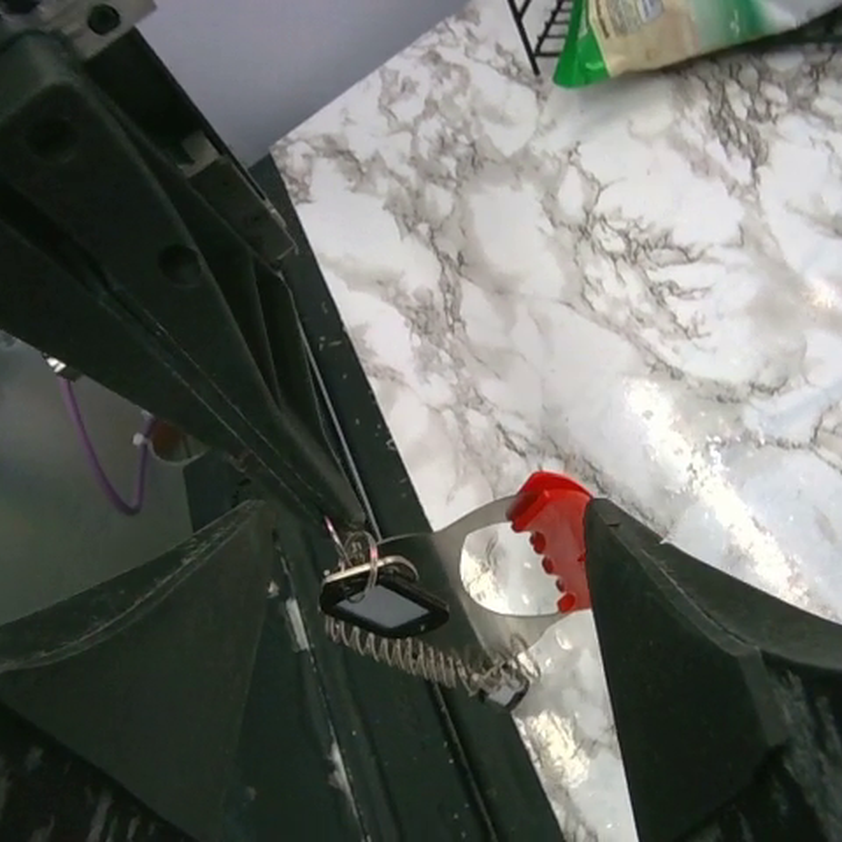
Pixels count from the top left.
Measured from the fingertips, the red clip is 7cm away.
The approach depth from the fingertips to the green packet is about 41cm.
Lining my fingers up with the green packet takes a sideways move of 12cm right.
